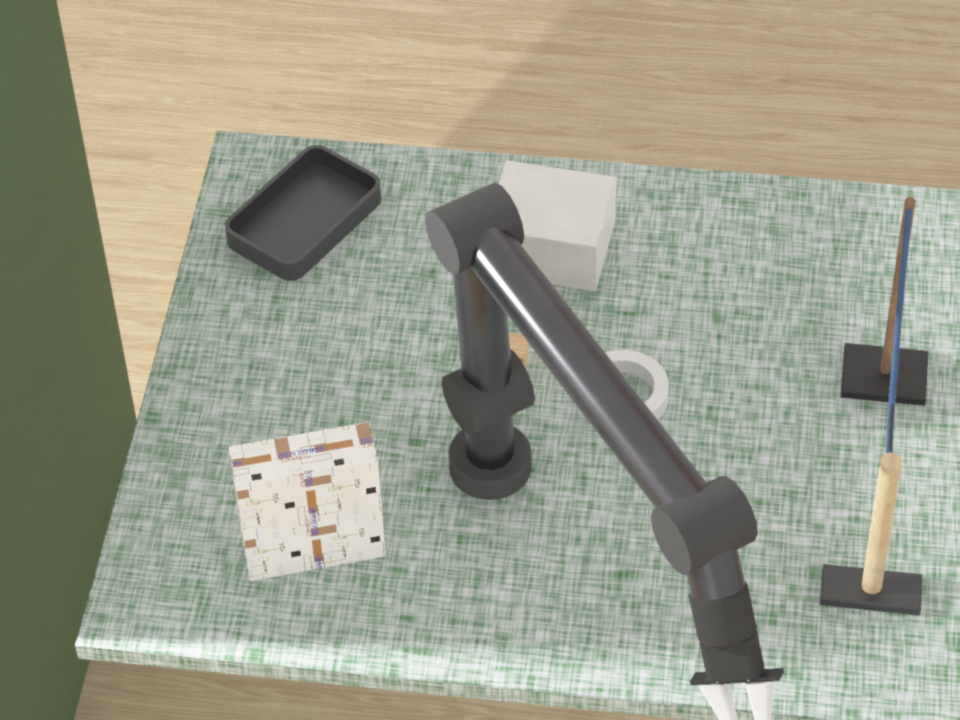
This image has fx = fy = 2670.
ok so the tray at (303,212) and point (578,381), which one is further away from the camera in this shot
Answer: the tray at (303,212)
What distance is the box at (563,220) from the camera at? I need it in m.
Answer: approx. 3.31 meters
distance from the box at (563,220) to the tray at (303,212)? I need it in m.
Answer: approx. 0.35 meters
